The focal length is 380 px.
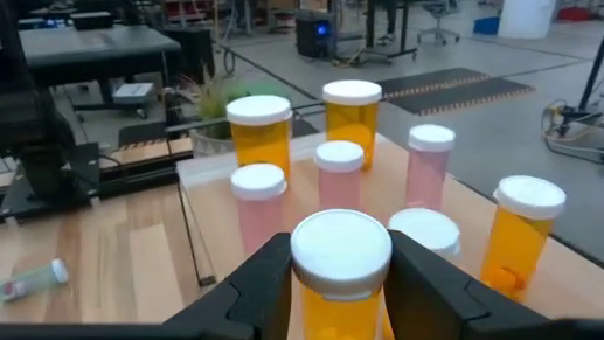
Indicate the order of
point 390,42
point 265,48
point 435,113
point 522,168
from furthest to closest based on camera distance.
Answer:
point 265,48, point 390,42, point 435,113, point 522,168

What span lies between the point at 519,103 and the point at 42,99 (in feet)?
11.336

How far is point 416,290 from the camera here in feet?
0.256

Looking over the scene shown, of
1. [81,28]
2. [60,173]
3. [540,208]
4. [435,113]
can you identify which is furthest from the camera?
[435,113]

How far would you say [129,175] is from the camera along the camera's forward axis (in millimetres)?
596

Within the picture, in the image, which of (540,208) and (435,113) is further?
(435,113)

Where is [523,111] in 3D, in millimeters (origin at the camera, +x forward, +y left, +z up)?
(3002, -1755, 460)

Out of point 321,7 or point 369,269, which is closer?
point 369,269

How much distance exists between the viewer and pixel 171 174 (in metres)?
0.599

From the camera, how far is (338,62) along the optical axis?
442.5 cm

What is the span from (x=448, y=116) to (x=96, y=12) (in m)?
2.490

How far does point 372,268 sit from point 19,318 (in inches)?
17.01

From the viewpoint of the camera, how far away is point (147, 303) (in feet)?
1.264

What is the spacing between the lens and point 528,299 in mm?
190

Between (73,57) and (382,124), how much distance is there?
2.300 metres

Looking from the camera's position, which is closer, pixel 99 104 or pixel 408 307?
pixel 408 307

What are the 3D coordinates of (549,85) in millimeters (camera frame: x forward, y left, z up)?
(3495, -2276, 771)

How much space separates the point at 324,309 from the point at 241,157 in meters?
0.196

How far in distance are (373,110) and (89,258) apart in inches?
14.98

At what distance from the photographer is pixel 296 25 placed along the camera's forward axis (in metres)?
4.861

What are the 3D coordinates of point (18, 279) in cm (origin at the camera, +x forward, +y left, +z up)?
(39.6, 30.6, -11.8)

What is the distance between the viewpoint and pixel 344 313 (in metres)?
0.096

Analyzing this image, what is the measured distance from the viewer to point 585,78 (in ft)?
11.907
